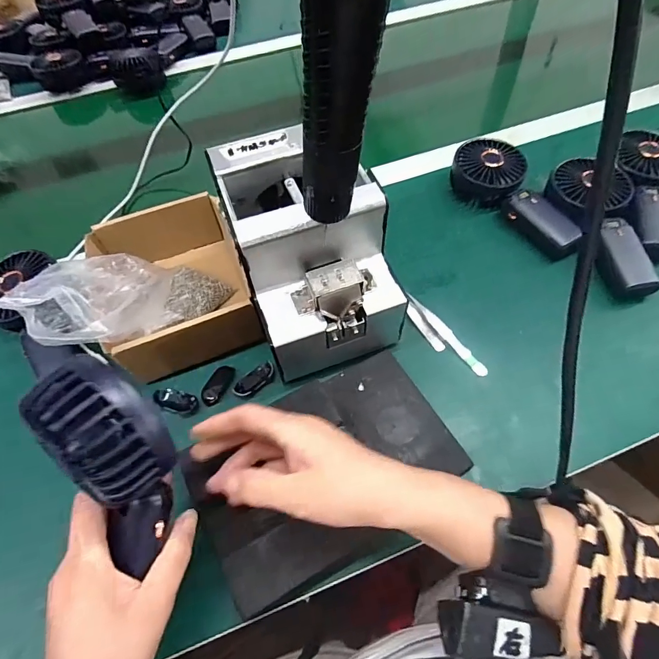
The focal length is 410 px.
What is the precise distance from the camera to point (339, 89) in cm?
19.9

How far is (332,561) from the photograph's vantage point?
1.002 ft

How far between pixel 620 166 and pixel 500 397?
1.118 ft

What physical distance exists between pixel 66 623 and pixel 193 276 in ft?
1.05

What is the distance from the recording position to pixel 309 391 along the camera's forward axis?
1.186ft

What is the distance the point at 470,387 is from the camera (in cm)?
39.2

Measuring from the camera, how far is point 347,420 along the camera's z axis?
1.208 feet

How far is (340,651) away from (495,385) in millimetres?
343

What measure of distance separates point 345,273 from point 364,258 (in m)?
0.04

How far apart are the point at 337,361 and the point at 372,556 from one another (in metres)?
0.17

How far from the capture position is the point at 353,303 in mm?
345

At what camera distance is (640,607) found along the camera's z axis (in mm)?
228

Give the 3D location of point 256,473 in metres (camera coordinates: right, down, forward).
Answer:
(-0.048, 0.093, 0.263)

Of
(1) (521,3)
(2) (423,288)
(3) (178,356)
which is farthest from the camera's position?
(1) (521,3)

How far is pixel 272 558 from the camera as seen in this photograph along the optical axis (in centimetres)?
29.7

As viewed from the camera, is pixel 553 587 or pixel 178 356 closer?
pixel 553 587

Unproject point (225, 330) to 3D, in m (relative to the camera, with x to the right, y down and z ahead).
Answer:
(-0.110, 0.001, 0.430)

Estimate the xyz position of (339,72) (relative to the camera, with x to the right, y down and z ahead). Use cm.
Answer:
(0.5, -12.1, 19.2)

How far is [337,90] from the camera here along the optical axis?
19.9 cm

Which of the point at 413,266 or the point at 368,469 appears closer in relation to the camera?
the point at 368,469

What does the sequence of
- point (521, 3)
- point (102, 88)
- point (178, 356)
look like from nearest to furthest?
1. point (178, 356)
2. point (102, 88)
3. point (521, 3)

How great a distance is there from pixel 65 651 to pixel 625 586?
31.6 cm

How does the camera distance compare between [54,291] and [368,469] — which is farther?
[54,291]
